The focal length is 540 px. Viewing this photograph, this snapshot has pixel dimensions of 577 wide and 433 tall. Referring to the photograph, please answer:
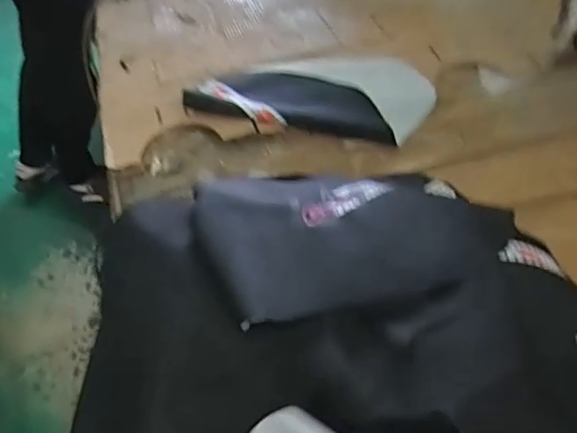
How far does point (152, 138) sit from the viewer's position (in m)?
0.830

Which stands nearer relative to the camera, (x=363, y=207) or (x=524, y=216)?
(x=363, y=207)

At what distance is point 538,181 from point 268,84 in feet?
1.446

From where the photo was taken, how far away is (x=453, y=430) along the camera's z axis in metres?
0.425

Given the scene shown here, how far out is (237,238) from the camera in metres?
0.559

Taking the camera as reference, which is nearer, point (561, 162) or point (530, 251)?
point (530, 251)

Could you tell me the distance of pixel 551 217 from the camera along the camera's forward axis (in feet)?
2.400

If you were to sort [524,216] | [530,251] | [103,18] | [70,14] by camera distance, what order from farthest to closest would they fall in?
[70,14], [103,18], [524,216], [530,251]

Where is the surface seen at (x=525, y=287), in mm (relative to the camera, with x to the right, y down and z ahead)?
(218, 65, 511)

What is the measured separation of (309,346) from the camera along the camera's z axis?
474 mm

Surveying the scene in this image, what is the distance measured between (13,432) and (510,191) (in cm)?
117.6

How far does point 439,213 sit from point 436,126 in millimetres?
292

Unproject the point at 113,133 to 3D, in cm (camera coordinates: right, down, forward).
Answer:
(-27.5, -13.0, 83.9)

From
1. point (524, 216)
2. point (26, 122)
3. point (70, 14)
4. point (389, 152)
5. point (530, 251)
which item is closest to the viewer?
point (530, 251)

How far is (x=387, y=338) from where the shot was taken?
0.466 metres

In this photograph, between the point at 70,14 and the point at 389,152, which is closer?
the point at 389,152

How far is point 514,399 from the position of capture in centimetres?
42.5

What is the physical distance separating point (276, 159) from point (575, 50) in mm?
511

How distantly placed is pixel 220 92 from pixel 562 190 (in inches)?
20.57

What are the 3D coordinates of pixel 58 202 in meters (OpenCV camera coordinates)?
(-0.785, -0.049, 1.810)

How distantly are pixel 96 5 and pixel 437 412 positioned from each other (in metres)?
1.162

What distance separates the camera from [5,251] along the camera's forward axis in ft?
5.870

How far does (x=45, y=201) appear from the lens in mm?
1807
